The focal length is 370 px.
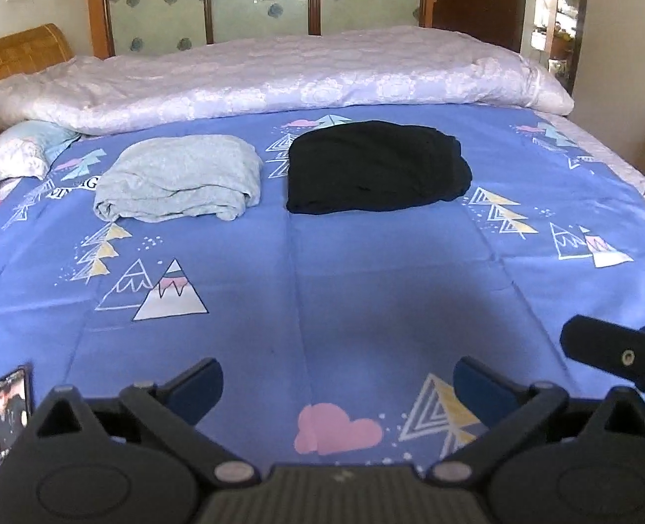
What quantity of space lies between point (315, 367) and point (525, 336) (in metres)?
0.210

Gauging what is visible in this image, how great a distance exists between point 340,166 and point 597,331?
0.458 metres

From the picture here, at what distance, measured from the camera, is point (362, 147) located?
0.556m

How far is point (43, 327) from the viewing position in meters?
0.352

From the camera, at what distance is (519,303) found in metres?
0.357

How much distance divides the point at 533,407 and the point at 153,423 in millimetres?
91

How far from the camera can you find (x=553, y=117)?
892 mm

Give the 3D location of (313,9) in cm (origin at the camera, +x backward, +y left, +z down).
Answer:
(-179.9, 7.4, -149.3)

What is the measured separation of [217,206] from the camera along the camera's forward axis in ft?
1.644

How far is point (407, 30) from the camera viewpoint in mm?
1271

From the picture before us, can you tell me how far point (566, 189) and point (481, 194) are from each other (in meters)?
0.199

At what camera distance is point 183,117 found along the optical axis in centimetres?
85.6

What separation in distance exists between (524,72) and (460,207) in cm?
71.1

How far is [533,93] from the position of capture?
34.56 inches

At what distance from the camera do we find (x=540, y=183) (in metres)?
0.572

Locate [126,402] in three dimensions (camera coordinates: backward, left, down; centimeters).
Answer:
(-7.9, 5.1, 3.5)

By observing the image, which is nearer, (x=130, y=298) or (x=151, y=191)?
(x=130, y=298)

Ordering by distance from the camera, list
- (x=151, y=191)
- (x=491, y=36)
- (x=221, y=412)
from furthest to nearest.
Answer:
(x=491, y=36) → (x=151, y=191) → (x=221, y=412)

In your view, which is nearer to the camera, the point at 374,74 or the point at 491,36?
the point at 374,74

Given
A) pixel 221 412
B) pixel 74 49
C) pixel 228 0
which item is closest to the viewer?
pixel 221 412

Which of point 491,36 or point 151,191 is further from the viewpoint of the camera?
point 491,36

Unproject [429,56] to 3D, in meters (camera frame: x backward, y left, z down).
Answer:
(-0.976, -0.323, -0.643)

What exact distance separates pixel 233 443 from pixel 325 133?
0.504 metres
